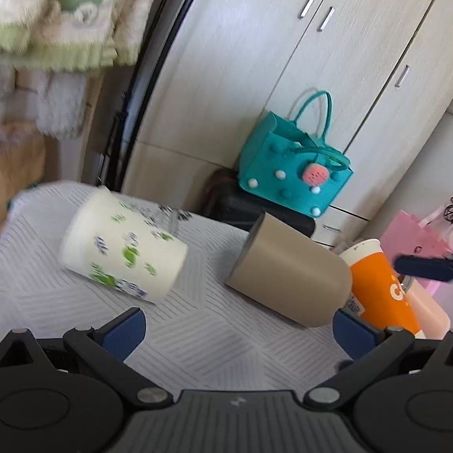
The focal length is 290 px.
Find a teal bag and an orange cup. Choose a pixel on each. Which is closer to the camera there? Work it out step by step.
Teal bag: at (277, 153), depth ≈ 73.7 cm
Orange cup: at (379, 300), depth ≈ 28.7 cm
Compare the depths: 28.7 < 73.7
Closer: orange cup
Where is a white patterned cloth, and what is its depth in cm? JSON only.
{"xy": [209, 337], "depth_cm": 22.6}
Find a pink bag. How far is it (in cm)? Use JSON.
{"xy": [410, 234], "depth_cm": 93.7}
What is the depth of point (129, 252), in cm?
18.6
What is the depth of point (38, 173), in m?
0.76
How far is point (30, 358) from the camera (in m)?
0.07
